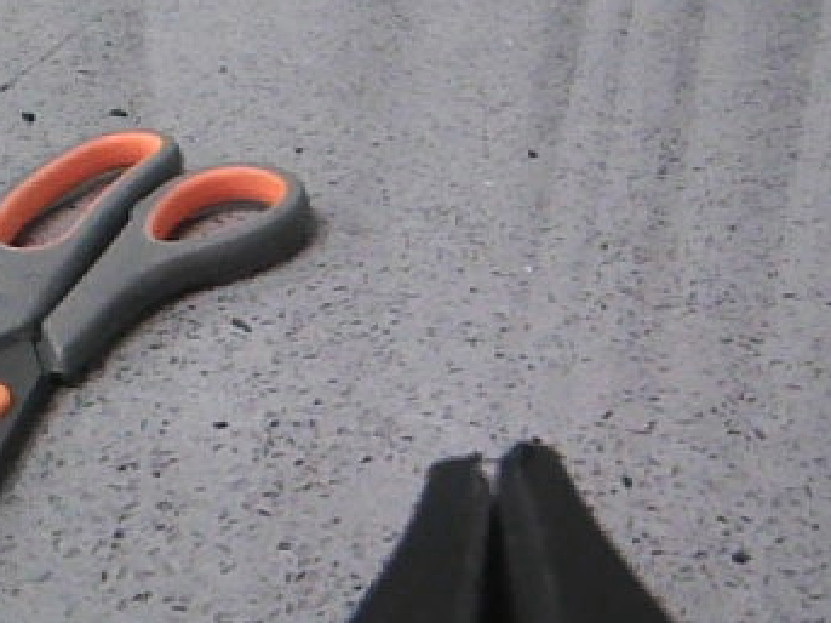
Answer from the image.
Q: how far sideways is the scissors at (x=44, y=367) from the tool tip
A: With respect to the gripper tips, the lateral displacement of the scissors at (x=44, y=367) is 96mm to the left.
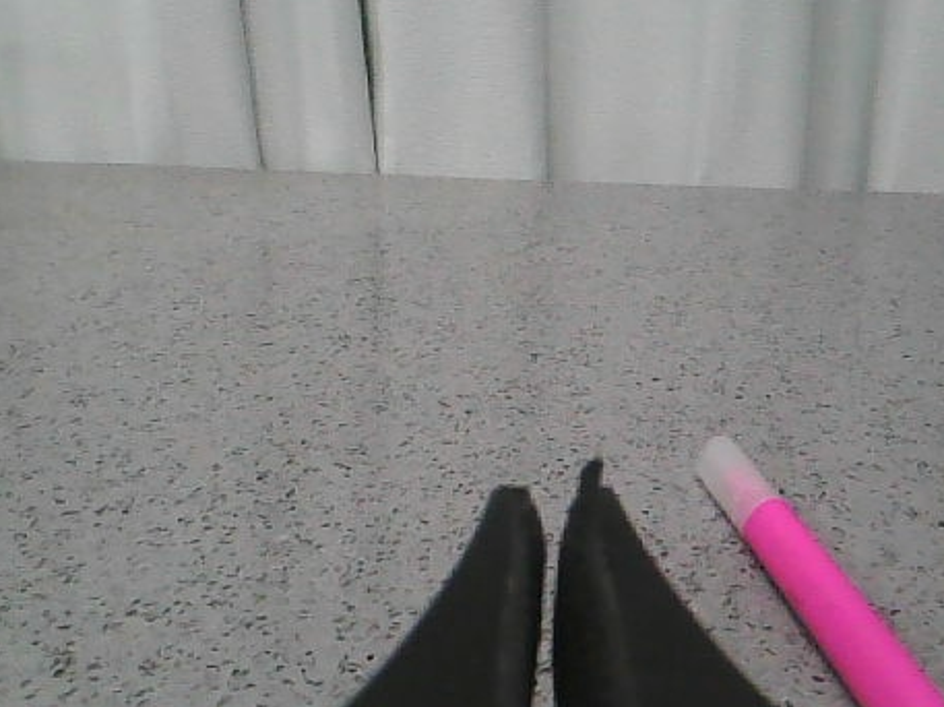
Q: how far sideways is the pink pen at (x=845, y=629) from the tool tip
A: With respect to the gripper tips, the lateral displacement of the pink pen at (x=845, y=629) is 70mm to the right.
